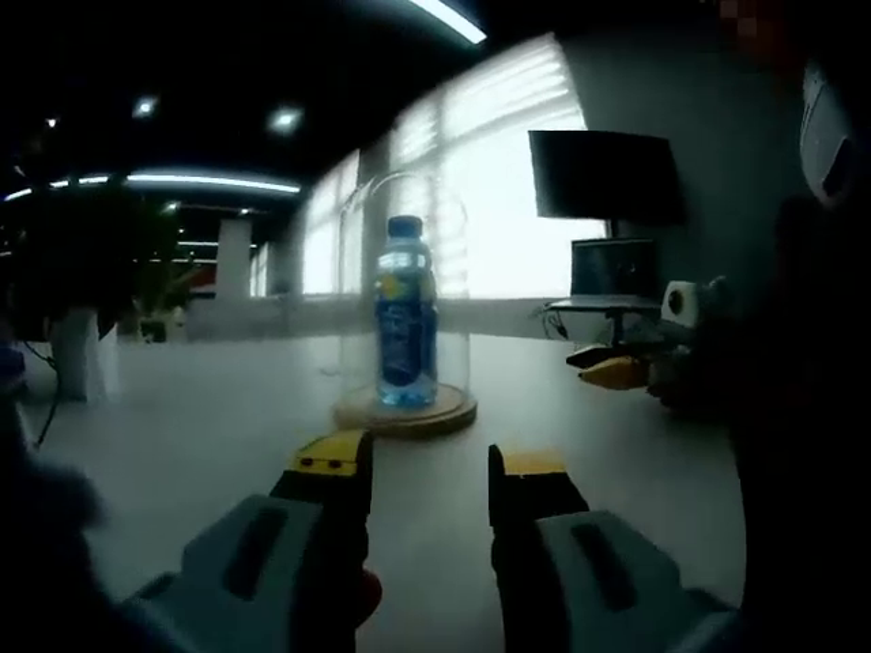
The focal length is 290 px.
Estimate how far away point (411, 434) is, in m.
0.26
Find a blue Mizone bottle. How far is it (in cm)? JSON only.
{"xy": [406, 316], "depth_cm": 29.5}
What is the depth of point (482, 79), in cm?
169.3
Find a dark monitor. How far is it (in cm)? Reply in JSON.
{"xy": [606, 176], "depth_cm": 87.7}
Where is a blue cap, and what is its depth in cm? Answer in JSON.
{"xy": [403, 225], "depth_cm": 30.8}
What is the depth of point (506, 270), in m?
1.69
